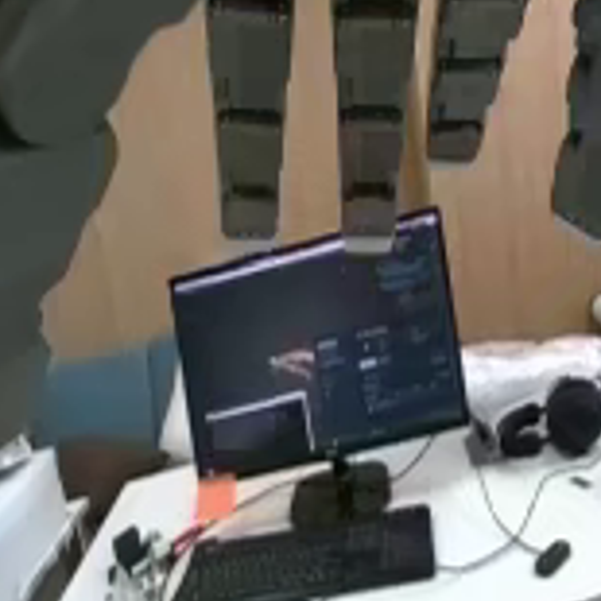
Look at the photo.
Of the two, the point at (x=157, y=316) and the monitor at (x=319, y=358), which is closest to the camera? Answer: The monitor at (x=319, y=358)
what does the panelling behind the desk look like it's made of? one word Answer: Wood
The point at (x=506, y=416) and the monitor at (x=319, y=358): distance? Measure in cm. No need to be exact. Answer: 40 cm
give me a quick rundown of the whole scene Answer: A desk holds a switched-on monitor, with a keyboard in front of it and a mouse and headphones to the right. There are loose cables on the desk and a small pile of clutter at the front left. Large robot fingers hang down into the top of the view.
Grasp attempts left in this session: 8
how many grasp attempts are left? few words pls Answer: 8 grasp attempts
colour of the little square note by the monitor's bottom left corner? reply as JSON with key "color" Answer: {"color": "orange"}
